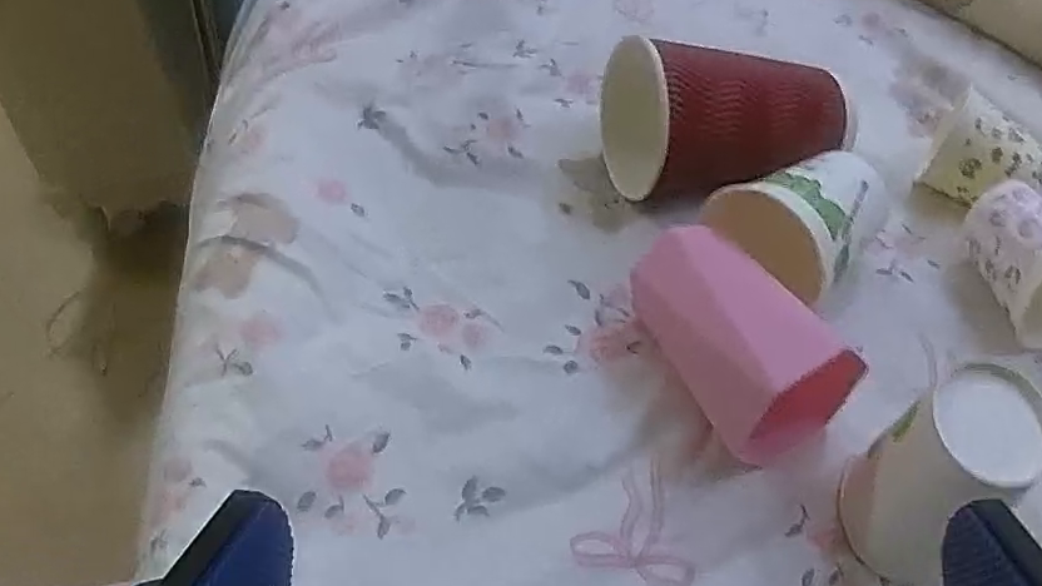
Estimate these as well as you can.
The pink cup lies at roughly 28.1 cm from the camera.
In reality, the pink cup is 5.5 cm wide.
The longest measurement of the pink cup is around 10.5 cm.
